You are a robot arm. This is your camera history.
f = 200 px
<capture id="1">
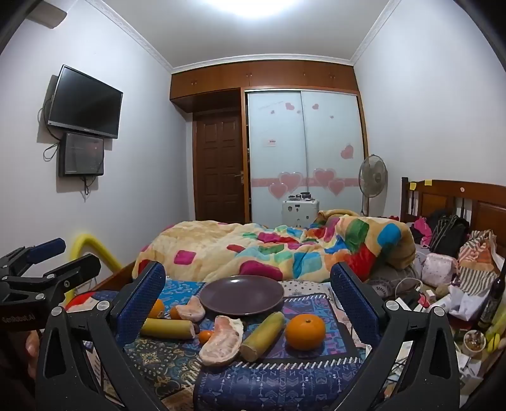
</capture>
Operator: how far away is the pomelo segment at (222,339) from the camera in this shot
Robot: Roughly 0.8 feet from the viewpoint.
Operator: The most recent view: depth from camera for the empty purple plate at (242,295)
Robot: It's about 1.4 feet away.
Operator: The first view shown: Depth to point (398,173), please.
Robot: Roughly 4.7 feet.
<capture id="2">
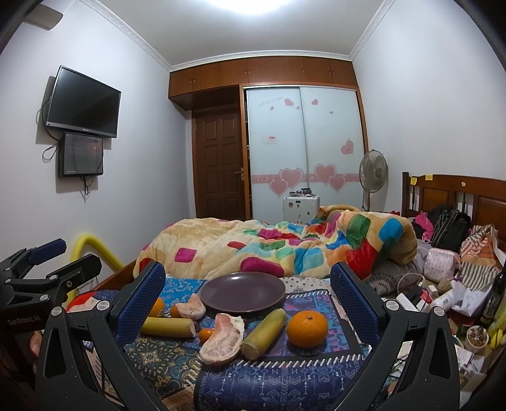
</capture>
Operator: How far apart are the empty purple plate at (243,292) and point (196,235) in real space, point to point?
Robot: About 1.8 feet, straight-line.
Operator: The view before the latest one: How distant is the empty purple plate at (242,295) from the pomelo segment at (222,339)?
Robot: Looks like 0.6 feet.
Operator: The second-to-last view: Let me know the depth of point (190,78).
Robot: Somewhere near 7.1 feet.
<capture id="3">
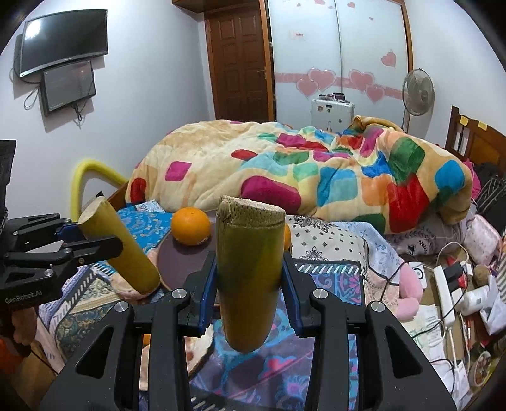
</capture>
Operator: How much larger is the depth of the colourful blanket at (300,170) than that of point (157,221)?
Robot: Just about 0.6 feet.
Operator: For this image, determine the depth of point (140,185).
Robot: Estimated at 2.2 feet.
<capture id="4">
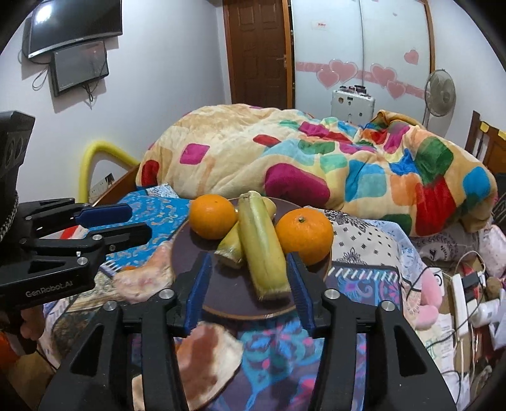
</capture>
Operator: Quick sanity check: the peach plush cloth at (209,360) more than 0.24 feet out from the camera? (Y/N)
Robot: Y
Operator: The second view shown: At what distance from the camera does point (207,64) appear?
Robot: About 6.8 feet from the camera.
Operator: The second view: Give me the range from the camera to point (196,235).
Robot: I'd estimate 3.1 feet.
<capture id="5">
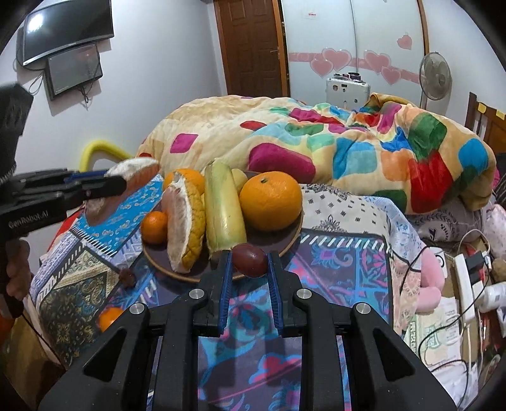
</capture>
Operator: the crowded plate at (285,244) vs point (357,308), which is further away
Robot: Probably the crowded plate at (285,244).
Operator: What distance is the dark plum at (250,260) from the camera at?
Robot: The camera is 0.4 feet from the dark plum at (250,260).
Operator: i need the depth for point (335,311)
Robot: Looks like 0.2 feet.
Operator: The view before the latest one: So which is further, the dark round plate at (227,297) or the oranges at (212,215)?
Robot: The oranges, I'd say.
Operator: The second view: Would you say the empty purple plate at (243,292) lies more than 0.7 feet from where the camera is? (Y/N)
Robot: Y
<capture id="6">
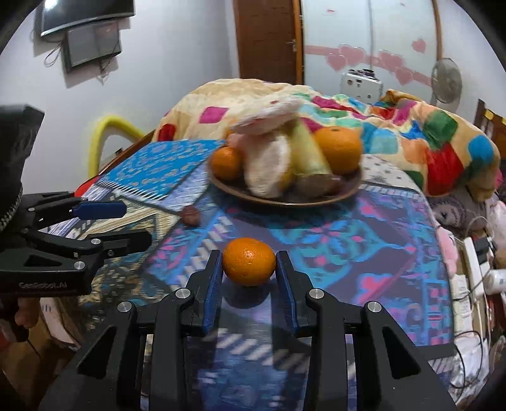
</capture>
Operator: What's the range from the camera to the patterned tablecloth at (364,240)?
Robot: It's roughly 0.5 feet from the lens.
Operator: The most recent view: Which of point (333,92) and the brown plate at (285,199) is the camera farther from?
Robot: Point (333,92) is further.
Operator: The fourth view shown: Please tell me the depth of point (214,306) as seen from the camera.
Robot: Around 0.5 feet.
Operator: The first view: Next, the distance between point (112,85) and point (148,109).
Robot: 2.1 feet or so.
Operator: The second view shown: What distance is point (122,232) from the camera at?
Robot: That's 4.8 feet.
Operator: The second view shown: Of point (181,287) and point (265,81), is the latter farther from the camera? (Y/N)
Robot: Y
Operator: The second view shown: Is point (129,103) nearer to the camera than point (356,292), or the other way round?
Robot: Going with point (356,292).
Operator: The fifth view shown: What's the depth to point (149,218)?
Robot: About 0.6 feet.
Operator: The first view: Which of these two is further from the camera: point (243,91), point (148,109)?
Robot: Point (243,91) is the more distant one.
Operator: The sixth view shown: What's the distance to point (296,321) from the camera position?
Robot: Roughly 0.2 feet.
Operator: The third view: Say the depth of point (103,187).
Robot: Around 3.7 feet.
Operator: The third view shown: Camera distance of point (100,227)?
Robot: Somewhere near 0.4 feet.
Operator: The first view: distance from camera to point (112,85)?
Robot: The camera is 3.8 feet from point (112,85).
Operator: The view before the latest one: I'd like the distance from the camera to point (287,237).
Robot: About 0.6 feet.
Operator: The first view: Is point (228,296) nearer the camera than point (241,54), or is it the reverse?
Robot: Point (228,296) is closer.
